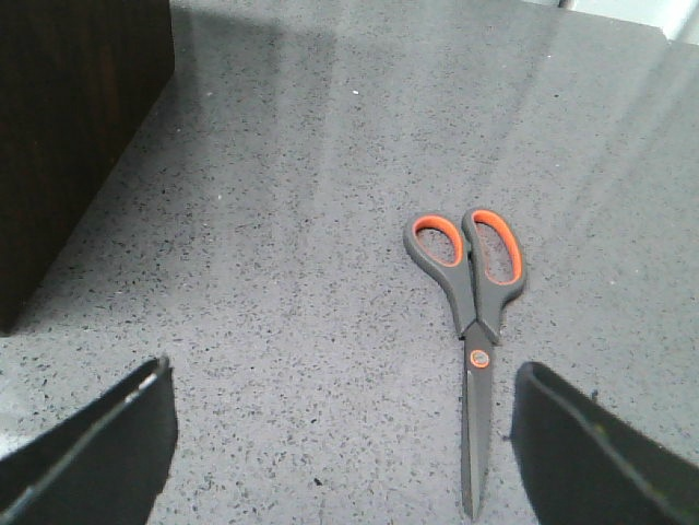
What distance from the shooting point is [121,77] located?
1.105ft

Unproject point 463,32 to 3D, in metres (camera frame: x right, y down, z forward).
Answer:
(0.114, -0.226, 0.556)

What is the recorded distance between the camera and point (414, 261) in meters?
0.34

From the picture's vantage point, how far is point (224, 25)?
1.610 feet

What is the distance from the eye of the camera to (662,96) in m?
0.53

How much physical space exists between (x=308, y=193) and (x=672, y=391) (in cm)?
25.1

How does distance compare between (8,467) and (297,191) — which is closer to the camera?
(8,467)

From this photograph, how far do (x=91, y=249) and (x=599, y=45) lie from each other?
545mm

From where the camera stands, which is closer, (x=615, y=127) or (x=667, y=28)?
(x=615, y=127)

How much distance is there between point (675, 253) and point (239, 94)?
13.65 inches

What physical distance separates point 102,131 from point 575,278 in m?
0.31

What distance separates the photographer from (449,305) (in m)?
0.32

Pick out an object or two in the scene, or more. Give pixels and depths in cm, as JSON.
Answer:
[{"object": "grey-and-orange scissors", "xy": [469, 327], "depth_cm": 30.7}]

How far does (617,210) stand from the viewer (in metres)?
0.41

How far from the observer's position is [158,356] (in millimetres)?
273

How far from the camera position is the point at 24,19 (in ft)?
0.75

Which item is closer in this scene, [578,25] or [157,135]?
[157,135]

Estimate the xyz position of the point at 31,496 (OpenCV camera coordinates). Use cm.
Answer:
(-4.1, 3.1, 6.8)
